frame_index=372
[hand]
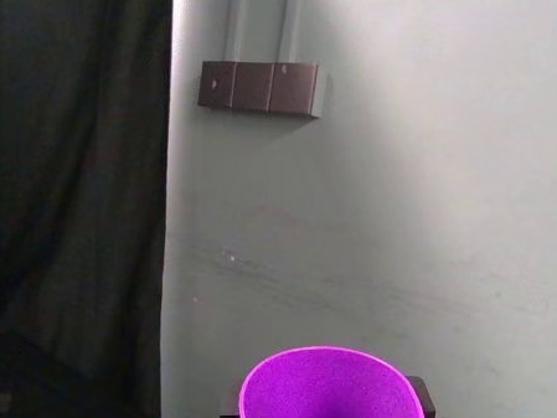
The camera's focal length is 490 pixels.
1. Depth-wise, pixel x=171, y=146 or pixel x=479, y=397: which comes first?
Pixel x=479, y=397.
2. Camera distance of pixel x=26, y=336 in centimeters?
93.0 cm.
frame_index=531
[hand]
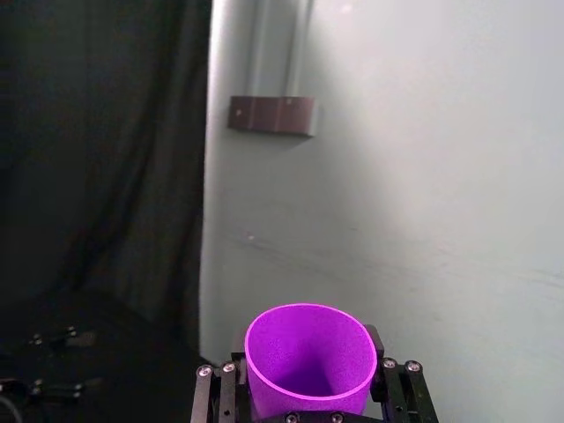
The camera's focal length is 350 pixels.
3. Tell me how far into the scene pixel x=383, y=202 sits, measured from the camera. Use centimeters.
75.7 cm.
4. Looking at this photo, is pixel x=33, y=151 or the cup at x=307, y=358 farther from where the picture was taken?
Pixel x=33, y=151.
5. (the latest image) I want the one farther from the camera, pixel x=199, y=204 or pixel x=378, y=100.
Pixel x=199, y=204.
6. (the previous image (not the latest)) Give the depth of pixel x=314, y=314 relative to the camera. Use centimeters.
87.2 cm.
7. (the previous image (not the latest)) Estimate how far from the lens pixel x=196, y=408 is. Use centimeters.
104.4 cm.
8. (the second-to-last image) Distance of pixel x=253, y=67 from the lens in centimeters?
90.3 cm.
